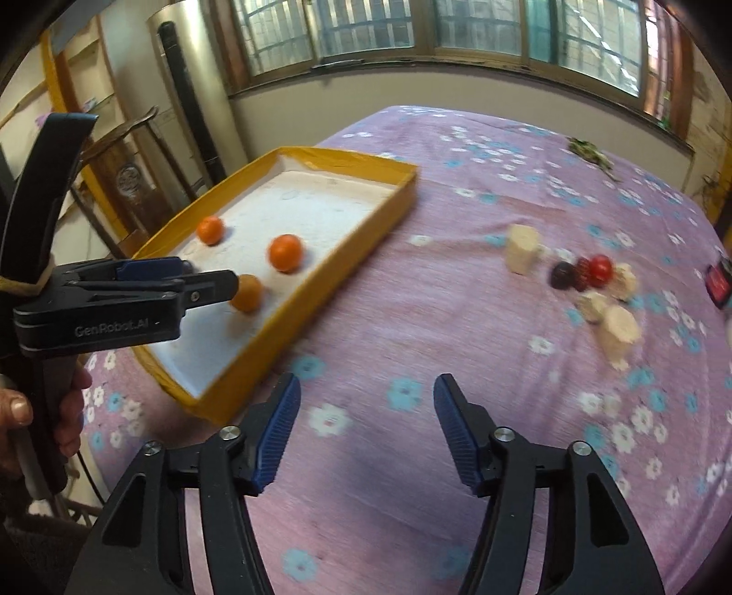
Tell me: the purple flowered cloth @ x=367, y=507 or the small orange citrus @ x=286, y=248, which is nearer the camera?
the purple flowered cloth
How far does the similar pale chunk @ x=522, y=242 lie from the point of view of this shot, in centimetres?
20.1 cm
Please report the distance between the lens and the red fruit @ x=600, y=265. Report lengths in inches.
7.1 in
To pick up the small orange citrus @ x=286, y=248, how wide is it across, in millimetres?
32 mm
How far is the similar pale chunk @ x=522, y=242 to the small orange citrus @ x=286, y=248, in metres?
0.200 m
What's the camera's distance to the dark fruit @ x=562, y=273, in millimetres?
193 mm
